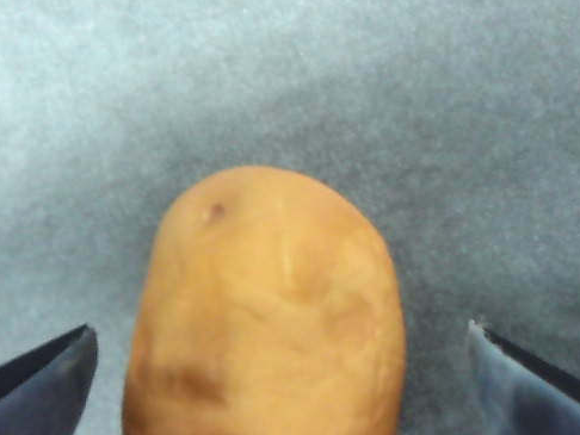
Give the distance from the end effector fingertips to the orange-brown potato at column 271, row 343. 3.9 centimetres
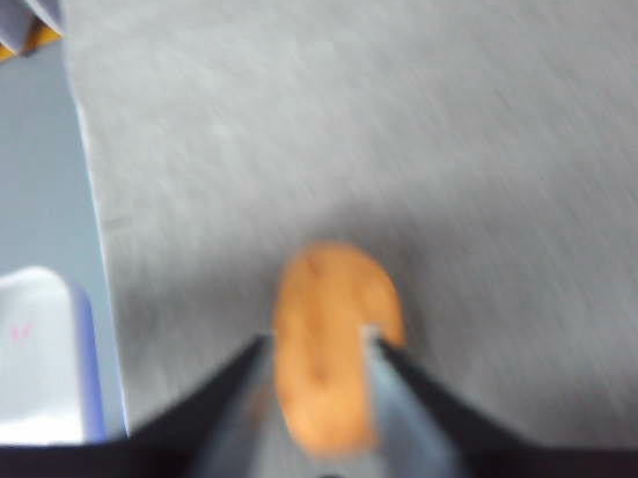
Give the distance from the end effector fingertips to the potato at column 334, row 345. 8.8 centimetres
